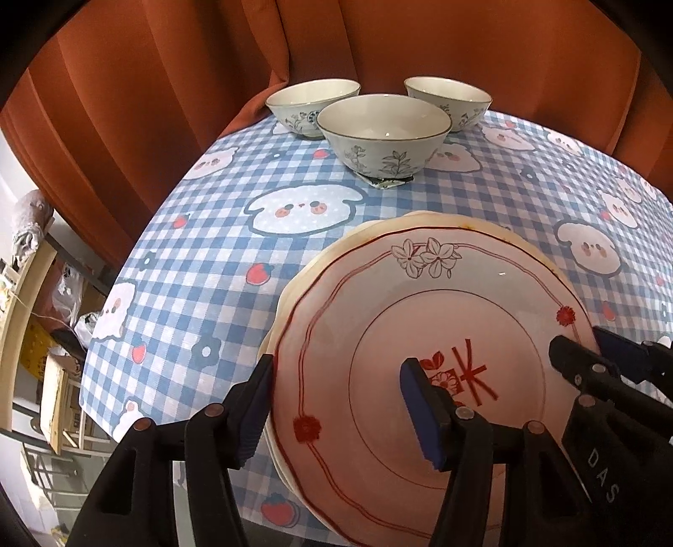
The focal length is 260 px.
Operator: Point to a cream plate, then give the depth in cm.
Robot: (429, 221), 14.8 cm
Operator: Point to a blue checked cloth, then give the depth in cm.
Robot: (219, 236), 24.0 cm
